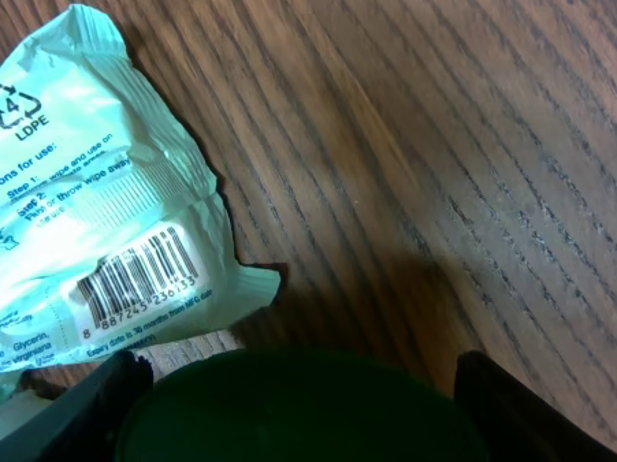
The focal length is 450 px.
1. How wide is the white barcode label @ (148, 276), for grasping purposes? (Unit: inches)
Something like 0.6 in.
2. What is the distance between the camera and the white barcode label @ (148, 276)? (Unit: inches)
The depth is 3.7 in.
